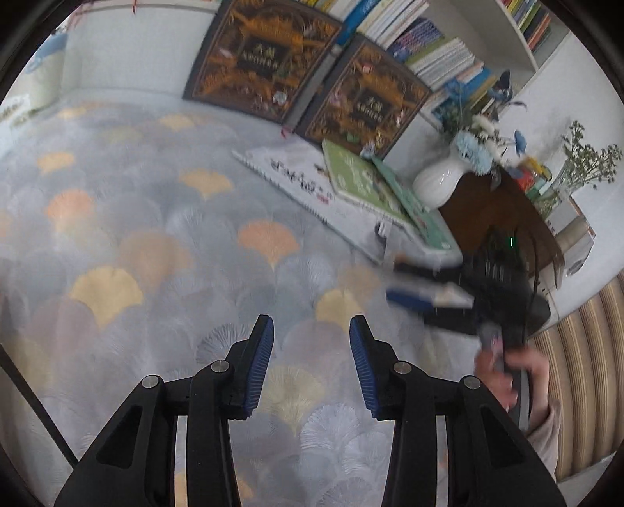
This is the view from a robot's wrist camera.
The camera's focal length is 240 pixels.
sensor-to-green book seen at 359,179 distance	0.385 m.
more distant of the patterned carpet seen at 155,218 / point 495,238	Point 495,238.
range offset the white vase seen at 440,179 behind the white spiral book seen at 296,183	0.168 m.
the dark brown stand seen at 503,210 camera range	0.447 m.
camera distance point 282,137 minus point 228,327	0.216 m.
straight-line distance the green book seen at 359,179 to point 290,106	0.186 m.
